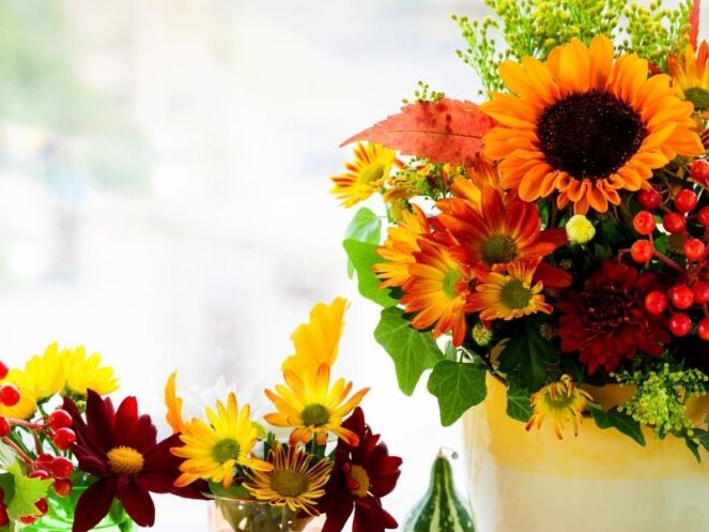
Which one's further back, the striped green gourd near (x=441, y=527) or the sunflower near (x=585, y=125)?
the striped green gourd
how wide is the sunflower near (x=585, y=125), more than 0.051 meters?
yep
